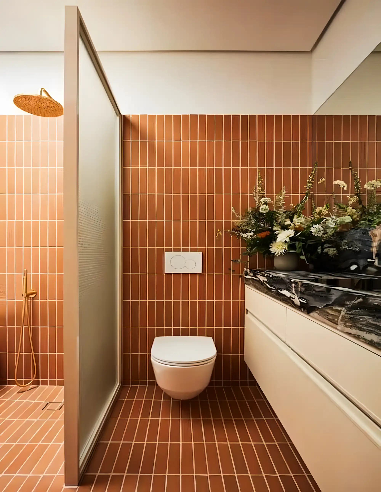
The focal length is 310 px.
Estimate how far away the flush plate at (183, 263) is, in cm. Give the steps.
Endpoints: (164, 262), (202, 262)
Real size ≈ 27.7 cm
Apparent size = 202 − 164 = 38 px
Distance = focal length × real size / apparent size = 310 × 27.7 / 38 = 226.0 cm
